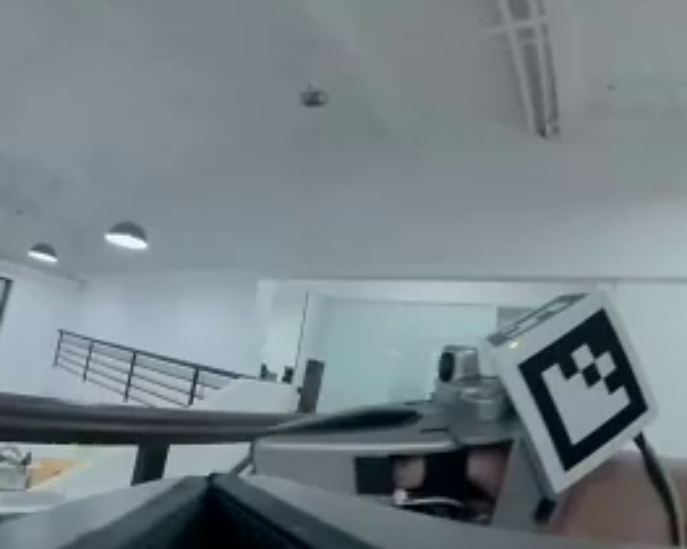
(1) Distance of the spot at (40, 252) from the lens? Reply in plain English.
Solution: It's roughly 482 cm from the lens.
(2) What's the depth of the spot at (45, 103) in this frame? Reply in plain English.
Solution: Its depth is about 304 cm.
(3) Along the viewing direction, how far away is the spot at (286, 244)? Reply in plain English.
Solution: 442 cm or so.
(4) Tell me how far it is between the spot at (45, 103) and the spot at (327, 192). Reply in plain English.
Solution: 317 cm or so.
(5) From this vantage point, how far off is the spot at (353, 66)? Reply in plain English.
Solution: Roughly 307 cm.
